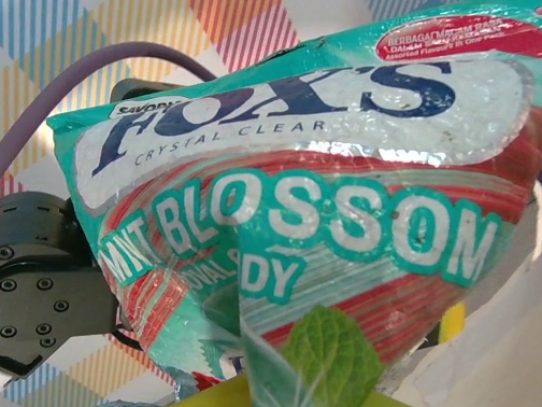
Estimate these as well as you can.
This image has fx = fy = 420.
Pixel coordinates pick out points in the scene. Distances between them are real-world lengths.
Operator: I'm wondering how far the point at <87, 390> is from the point at <83, 30>.
Robot: About 0.515 m
Operator: How far into the scene is the point at <87, 390>, counting from the camera?
Robot: About 0.641 m
Operator: What's the range from the camera to the point at <486, 160>?
Robot: About 0.061 m
Operator: How far is the point at <294, 108> from where the picture was taken?
Robot: About 0.075 m
